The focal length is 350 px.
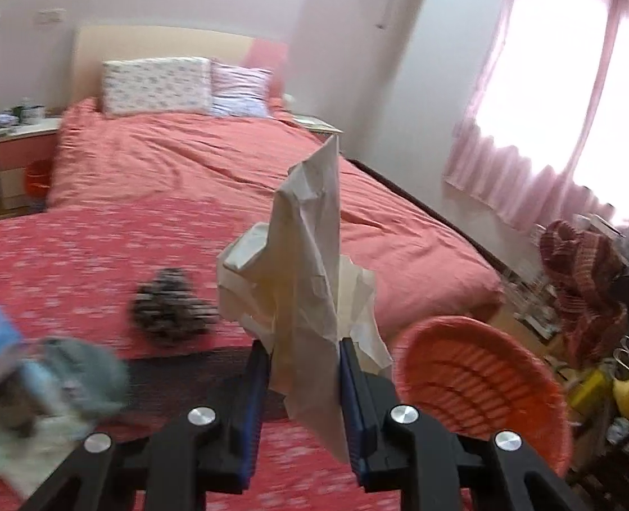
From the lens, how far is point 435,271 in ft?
3.33

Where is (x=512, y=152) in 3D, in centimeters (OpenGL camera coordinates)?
(134.3, 70.7, -199.4)

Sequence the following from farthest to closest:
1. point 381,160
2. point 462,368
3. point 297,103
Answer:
point 381,160, point 297,103, point 462,368

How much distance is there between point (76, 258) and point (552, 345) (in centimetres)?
202.7

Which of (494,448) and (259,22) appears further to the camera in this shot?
(259,22)

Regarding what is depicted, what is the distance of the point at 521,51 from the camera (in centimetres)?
178.5

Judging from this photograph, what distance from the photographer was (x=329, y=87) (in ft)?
8.47

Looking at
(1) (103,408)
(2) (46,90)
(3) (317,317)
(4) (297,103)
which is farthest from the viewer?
(4) (297,103)

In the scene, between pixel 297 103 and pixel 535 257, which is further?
pixel 297 103

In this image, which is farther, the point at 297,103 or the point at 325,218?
the point at 297,103

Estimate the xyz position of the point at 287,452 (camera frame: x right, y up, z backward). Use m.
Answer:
(-0.019, -0.142, -0.221)

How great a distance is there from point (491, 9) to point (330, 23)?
126.6 cm

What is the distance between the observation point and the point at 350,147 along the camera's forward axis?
309.7cm

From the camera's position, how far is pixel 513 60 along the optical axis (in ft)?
6.07

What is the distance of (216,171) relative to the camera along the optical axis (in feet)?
4.09

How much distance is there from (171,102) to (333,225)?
196.4 centimetres

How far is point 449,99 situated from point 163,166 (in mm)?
2203

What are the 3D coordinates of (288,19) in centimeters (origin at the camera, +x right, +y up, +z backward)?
(-17.4, 166.8, -203.0)

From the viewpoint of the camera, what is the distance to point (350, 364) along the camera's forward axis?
9.7 centimetres

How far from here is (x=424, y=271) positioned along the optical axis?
0.99m

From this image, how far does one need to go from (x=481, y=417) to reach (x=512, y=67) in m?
2.41

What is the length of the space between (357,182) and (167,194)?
83.6 cm

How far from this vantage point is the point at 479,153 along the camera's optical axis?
2204mm
